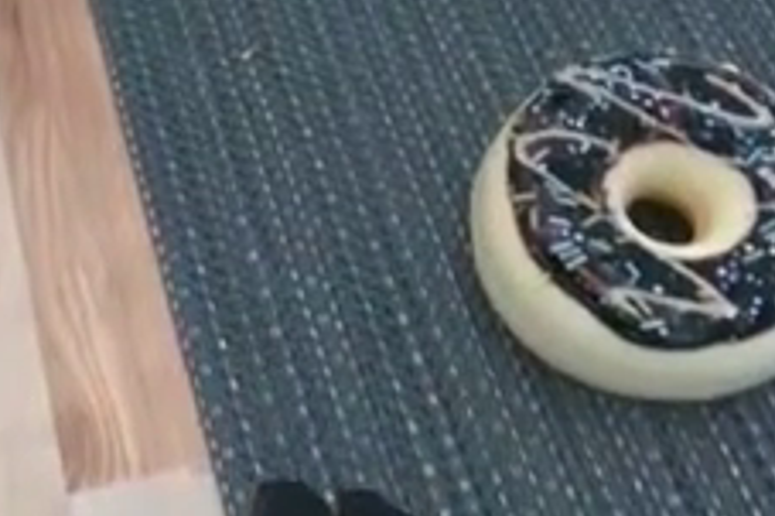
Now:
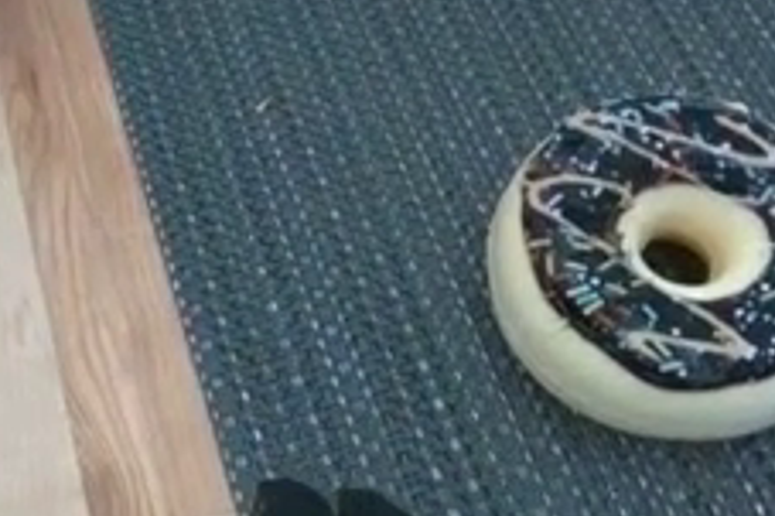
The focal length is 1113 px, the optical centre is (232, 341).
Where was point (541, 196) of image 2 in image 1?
[527, 150]
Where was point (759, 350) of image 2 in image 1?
[741, 310]
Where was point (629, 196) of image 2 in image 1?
[616, 153]
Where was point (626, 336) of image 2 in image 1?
[608, 293]
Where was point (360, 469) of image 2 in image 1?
[336, 421]
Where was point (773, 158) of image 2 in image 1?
[762, 119]
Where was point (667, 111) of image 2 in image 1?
[658, 68]
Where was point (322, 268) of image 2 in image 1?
[304, 218]
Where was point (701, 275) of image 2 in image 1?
[686, 235]
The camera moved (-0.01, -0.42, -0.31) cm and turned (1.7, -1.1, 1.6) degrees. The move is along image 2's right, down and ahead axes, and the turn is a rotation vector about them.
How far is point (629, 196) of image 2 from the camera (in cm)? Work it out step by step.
Match in image 1: (616, 153)
Lens distortion: small
Corrected for the turn = (616, 153) rotated by (-1.7, 1.1, -1.6) degrees = (633, 175)
Shift in y = 175 - 196 = -21 px
Pixels from centre = 175 - 341 = -166 px
Depth = (focal length * move down - pixels from centre * move ahead) / shift = (1113 * (-0.42) - (-166) * (-0.31)) / (-21) = (-467.46 - 51.46) / (-21) = -518.92 / (-21) = 24.7 cm
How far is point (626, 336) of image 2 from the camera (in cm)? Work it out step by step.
Match in image 1: (608, 293)
Lens distortion: small
Corrected for the turn = (608, 293) rotated by (-1.7, 1.1, -1.6) degrees = (631, 315)
Shift in y = 315 - 336 = -21 px
Pixels from centre = 315 - 341 = -26 px
Depth = (focal length * move down - pixels from centre * move ahead) / shift = (1113 * (-0.42) - (-26) * (-0.31)) / (-21) = (-467.46 - 8.06) / (-21) = -475.52 / (-21) = 22.6 cm
